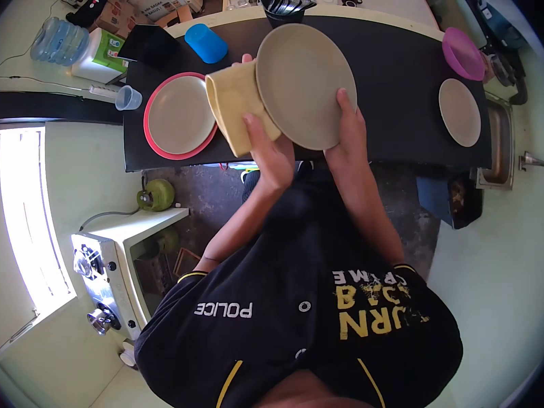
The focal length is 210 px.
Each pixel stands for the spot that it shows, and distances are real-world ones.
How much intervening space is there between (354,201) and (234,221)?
0.206 meters

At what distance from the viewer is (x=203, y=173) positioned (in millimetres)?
1585

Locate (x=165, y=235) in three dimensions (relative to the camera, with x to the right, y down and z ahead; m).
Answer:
(-0.918, 0.272, 1.636)

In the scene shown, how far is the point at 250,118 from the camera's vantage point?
21.1 cm

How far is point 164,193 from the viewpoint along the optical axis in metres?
1.509

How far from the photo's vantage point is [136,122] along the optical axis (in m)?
0.491

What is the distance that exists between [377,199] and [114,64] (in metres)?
1.484

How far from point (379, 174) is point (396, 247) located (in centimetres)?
121.0

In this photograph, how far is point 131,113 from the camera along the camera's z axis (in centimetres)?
48.3

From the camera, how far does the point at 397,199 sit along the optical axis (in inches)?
57.09

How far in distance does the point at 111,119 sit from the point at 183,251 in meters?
1.358

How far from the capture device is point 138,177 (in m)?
1.366

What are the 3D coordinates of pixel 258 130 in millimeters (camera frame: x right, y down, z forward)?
(-15, -81, 219)

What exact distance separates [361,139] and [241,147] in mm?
179

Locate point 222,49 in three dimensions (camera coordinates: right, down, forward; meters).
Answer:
(-0.117, -0.383, 0.404)

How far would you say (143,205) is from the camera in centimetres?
145.0

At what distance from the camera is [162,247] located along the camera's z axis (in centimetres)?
149.5
